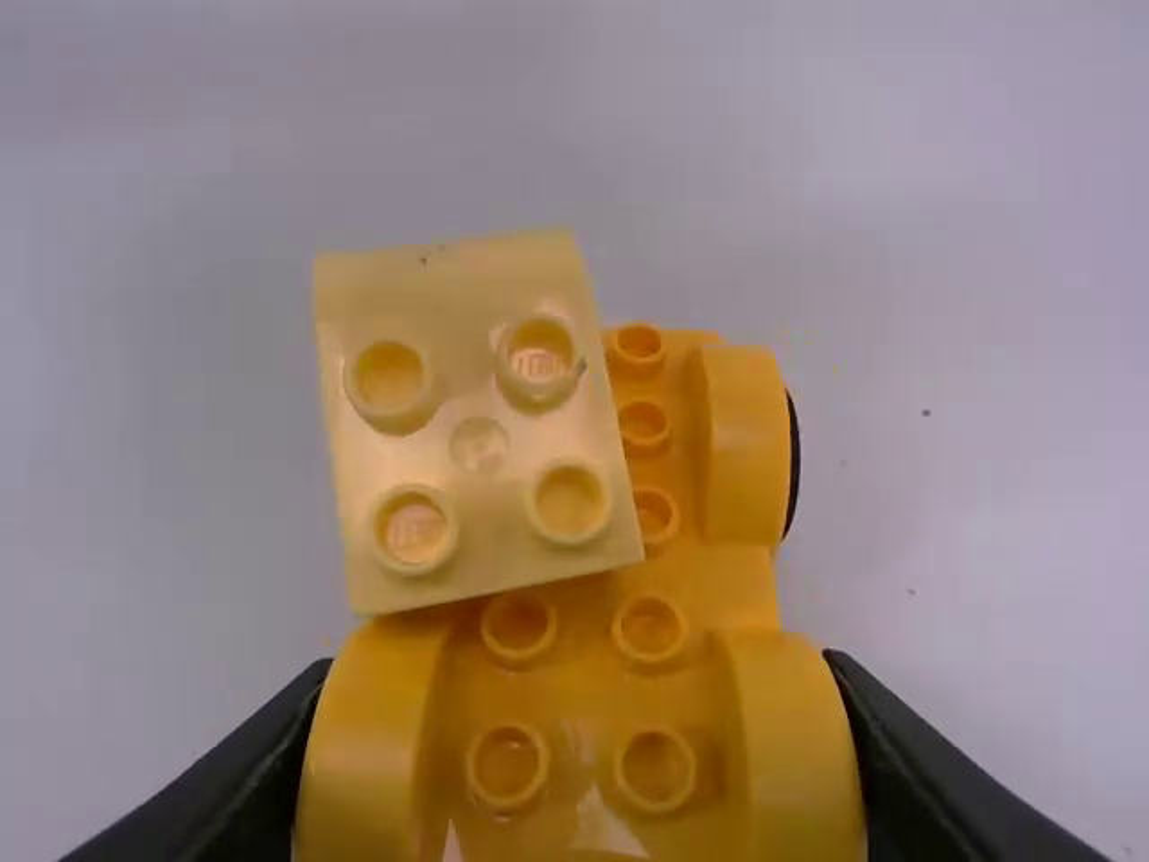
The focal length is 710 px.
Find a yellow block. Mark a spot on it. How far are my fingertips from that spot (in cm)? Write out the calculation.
Where the fingertips would meet: pixel (581, 697), depth ≈ 9.5 cm
Yellow block: pixel (476, 453), depth ≈ 8.0 cm
Forward = object depth - fingertip depth = 8.0 - 9.5 = -1.5 cm
Right of the fingertips ≈ -1.2 cm
Down from the fingertips ≈ -3.3 cm
Distance = sqrt(forward^2 + right^2 + down^2) = sqrt((-1.5)^2 + (-1.2)^2 + (-3.3)^2) = 3.8 cm
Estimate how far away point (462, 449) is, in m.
0.080
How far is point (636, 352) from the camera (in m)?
0.115
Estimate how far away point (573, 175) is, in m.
0.173
